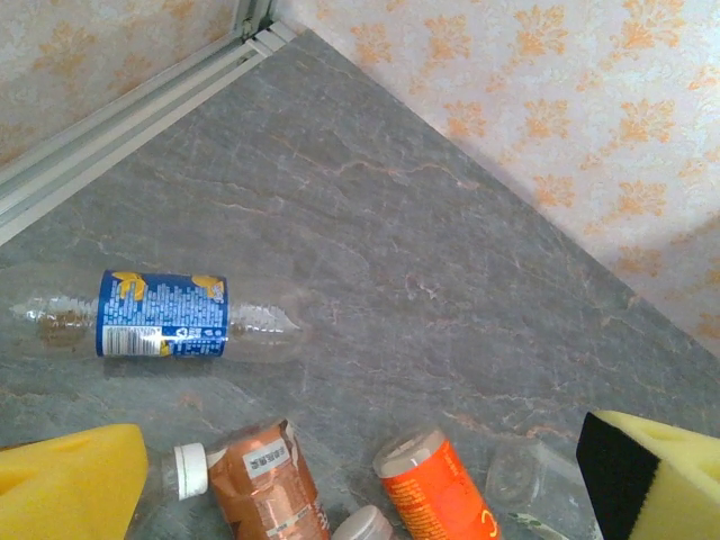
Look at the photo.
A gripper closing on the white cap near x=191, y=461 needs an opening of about 1.7 centimeters.
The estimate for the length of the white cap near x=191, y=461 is 2.8 centimeters.
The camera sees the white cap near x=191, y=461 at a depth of 26.0 centimeters.
